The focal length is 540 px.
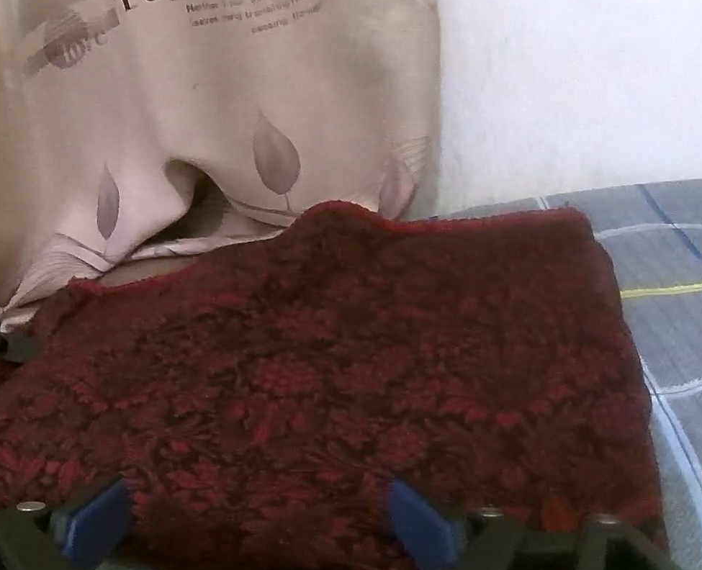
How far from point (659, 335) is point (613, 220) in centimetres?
19.4

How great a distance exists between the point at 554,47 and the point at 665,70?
118 mm

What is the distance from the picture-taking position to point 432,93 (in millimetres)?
486

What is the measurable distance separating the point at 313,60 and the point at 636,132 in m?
0.326

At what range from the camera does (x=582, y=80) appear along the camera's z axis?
1.514 ft

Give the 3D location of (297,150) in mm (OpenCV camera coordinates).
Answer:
(-53, -141, 547)

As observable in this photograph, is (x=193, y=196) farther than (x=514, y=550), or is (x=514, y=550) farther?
(x=193, y=196)

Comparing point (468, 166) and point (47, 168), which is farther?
point (47, 168)

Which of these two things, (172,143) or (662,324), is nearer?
(662,324)

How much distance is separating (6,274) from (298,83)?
44.4 centimetres

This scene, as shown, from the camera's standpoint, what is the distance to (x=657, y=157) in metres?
0.468

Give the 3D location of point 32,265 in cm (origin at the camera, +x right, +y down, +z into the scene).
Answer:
(-40.0, -3.6, 59.5)

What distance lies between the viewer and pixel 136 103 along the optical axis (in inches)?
19.39

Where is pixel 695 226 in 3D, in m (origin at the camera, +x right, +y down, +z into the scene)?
(0.292, -0.059, 0.382)

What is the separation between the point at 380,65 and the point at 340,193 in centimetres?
14.1

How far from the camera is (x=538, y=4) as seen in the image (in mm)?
443

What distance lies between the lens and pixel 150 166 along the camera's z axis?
0.544m

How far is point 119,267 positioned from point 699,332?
0.579 m

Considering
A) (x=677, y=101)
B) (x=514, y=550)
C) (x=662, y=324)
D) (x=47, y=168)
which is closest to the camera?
(x=514, y=550)

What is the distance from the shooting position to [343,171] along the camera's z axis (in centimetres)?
54.1

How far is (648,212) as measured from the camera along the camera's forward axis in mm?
423

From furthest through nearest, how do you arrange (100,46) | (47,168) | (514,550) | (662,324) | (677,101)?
(47,168) → (100,46) → (677,101) → (662,324) → (514,550)

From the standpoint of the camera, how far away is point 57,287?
1.922ft
